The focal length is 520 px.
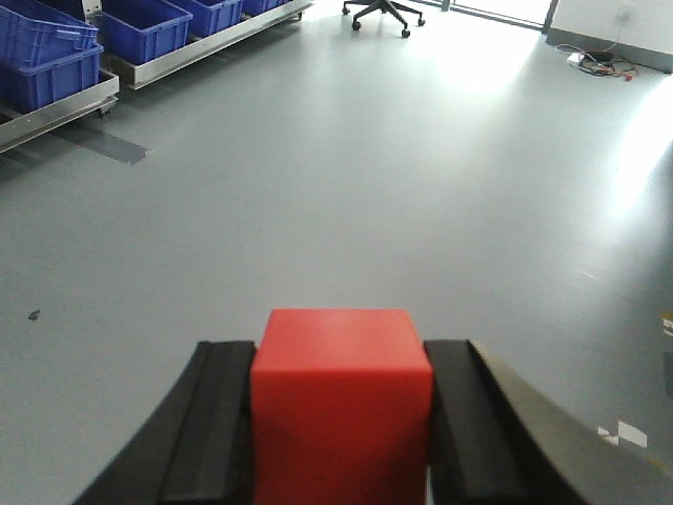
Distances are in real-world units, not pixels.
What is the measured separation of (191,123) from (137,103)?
1.036 feet

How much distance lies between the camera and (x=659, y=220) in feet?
6.937

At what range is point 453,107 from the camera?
2795 millimetres

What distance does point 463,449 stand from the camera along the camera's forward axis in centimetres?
9.0

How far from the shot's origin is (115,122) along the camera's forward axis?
7.418ft

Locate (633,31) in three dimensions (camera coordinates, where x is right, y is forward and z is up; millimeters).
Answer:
(2168, 3810, 1477)

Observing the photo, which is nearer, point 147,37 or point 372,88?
point 147,37

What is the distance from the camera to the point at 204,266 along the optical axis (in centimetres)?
159.8

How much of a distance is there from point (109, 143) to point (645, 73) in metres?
3.498

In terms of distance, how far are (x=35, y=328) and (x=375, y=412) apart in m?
1.484

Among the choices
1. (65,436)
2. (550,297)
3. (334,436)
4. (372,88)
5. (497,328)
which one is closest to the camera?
(334,436)

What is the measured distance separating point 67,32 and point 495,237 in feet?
5.405

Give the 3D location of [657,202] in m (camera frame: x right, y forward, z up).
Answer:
(1.365, 2.220, 0.132)

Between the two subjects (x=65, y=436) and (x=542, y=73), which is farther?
(x=542, y=73)

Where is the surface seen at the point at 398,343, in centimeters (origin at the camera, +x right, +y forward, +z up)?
(1.3, 11.2, -2.4)

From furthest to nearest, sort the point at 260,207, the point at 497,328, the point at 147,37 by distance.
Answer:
the point at 147,37 → the point at 260,207 → the point at 497,328

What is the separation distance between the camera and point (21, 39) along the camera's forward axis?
5.478ft

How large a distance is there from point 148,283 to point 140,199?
439 mm

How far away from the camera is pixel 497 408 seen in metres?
0.099

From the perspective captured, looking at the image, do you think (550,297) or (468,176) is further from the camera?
(468,176)

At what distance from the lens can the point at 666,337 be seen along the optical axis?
158.4cm

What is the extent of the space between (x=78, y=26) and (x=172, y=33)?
552 millimetres

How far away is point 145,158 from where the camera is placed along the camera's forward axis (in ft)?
6.759
